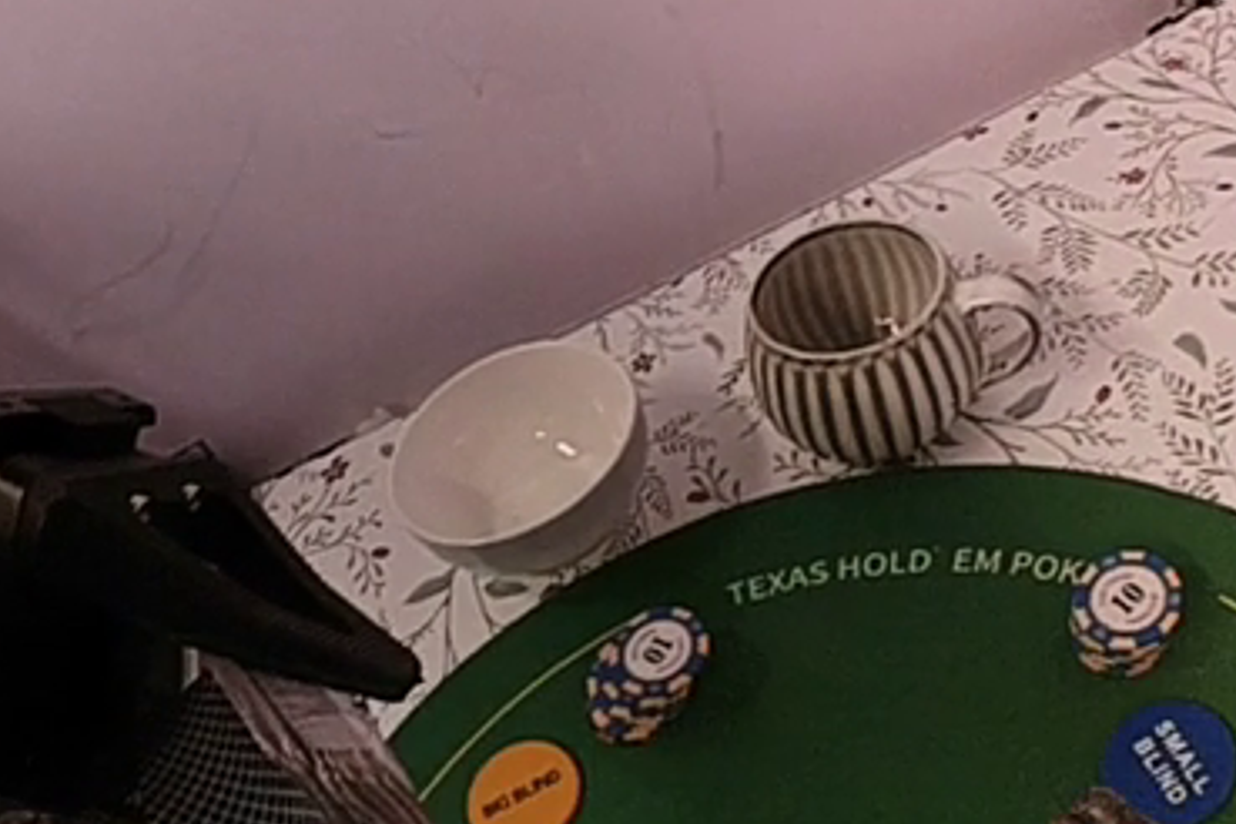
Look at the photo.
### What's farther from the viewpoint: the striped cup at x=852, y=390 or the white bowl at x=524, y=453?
I'd go with the white bowl.

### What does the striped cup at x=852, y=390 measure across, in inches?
4.1 in wide.

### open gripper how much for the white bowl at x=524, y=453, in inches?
4.5 in, roughly.

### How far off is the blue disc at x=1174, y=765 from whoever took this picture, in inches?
12.7 in from the camera.

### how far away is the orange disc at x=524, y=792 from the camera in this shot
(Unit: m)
About 0.425 m.

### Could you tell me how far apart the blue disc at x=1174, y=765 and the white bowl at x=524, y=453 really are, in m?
~0.319 m

